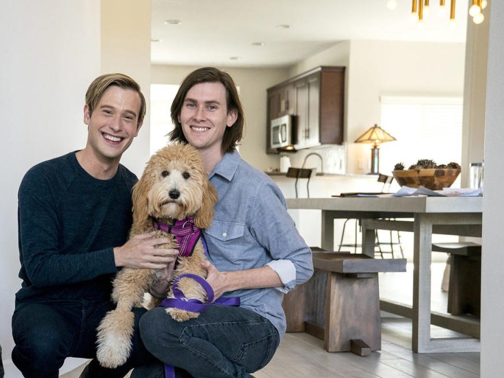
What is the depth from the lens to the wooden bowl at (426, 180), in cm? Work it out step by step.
Edges: (392, 174), (459, 174)
True span parallel to the image plane ≈ 36.7 cm
Span in pixels = 459 - 392 = 67 px
Focal length ≈ 650 px
Distance = focal length · true span / span in pixels = 650 · 36.7 / 67 = 356.0 cm
